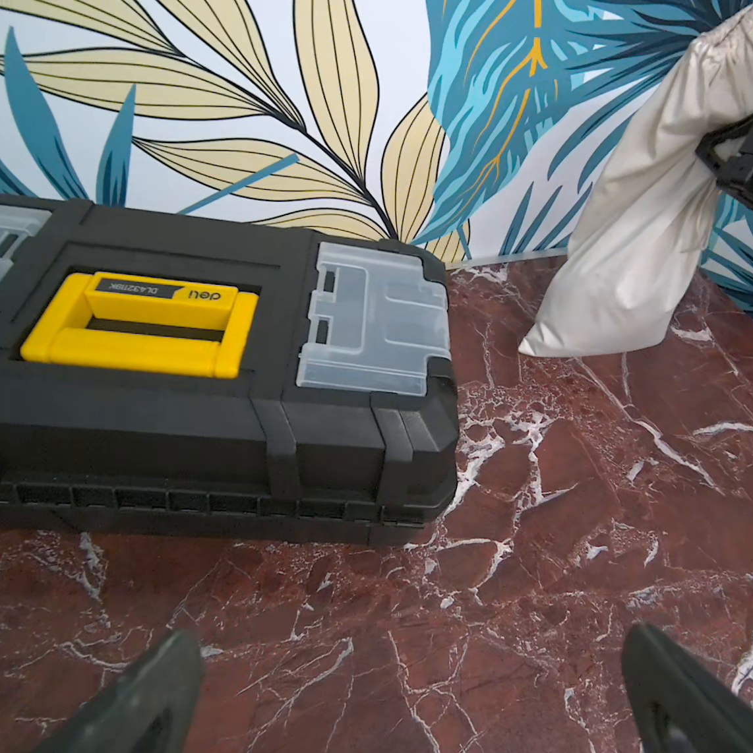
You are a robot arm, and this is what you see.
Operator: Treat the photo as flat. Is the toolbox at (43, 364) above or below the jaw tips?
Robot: Above.
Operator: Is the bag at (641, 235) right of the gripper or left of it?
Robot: Right.
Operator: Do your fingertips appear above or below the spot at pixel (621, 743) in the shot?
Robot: Above.
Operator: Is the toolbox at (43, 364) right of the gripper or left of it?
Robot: Left.
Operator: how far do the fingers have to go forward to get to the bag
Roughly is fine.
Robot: 375 mm.
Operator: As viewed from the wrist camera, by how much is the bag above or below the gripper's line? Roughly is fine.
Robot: Up: 24 mm.
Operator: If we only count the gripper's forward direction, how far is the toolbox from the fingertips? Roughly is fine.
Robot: 169 mm.
